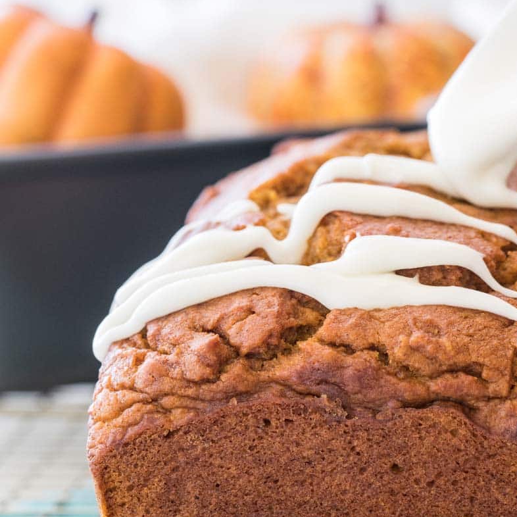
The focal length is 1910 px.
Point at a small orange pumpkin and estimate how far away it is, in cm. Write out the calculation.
Pixel: (354, 71)
Endpoints: (250, 92), (470, 49)
Size in pixels = sqrt((470 - 250)^2 + (92 - 49)^2) = 224 px
Actual size: about 7.5 cm
Depth = focal length * actual size / size in pixels = 1910 * 7.5 / 224 = 64.0 cm
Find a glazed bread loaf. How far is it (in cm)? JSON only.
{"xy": [373, 431], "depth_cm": 41.2}
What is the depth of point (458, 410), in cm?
41.0
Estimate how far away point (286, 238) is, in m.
0.440
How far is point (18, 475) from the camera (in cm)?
52.9
